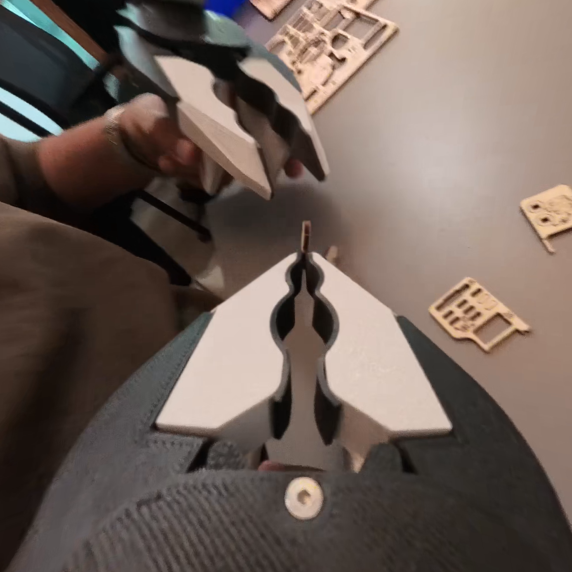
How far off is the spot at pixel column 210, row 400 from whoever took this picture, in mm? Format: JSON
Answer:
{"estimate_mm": 71}
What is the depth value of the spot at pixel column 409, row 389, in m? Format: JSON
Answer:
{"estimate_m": 0.071}
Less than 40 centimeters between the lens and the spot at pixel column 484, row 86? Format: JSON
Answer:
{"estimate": true}
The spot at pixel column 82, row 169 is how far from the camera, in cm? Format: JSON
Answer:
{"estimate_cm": 32.6}
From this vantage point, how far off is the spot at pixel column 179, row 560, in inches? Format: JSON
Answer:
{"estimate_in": 1.8}
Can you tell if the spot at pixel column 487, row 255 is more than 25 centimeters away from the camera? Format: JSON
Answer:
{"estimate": false}
